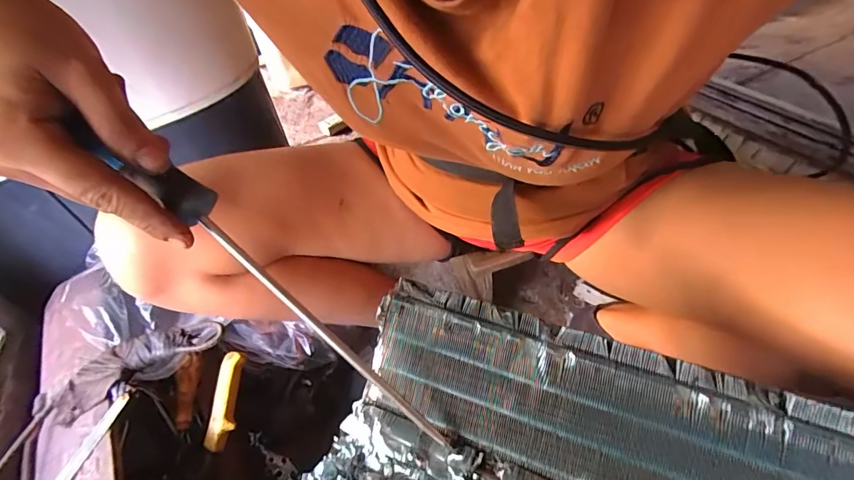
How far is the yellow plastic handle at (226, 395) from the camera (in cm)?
47.5
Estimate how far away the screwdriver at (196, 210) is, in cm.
22.5
